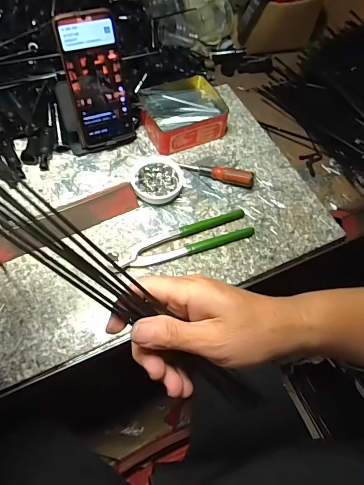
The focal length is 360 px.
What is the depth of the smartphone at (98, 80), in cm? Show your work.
Opposite edges: (83, 10), (106, 148)
Physical span parallel to the image plane ≈ 19.3 cm
Apparent span = sqrt((106 - 83)^2 + (148 - 10)^2) = 140 px
Distance from the camera = focal length * physical span / apparent span = 360 * 19.3 / 140 = 49.6 cm
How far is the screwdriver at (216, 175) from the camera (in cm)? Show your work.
Opposite edges: (178, 165), (254, 181)
Physical span parallel to the image plane ≈ 11.5 cm
Apparent span = sqrt((254 - 178)^2 + (181 - 165)^2) = 78 px
Distance from the camera = focal length * physical span / apparent span = 360 * 11.5 / 78 = 53.1 cm
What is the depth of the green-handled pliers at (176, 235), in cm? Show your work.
Opposite edges: (123, 268), (251, 228)
Physical span parallel to the image plane ≈ 17.7 cm
Apparent span = sqrt((251 - 123)^2 + (268 - 228)^2) = 134 px
Distance from the camera = focal length * physical span / apparent span = 360 * 17.7 / 134 = 47.6 cm
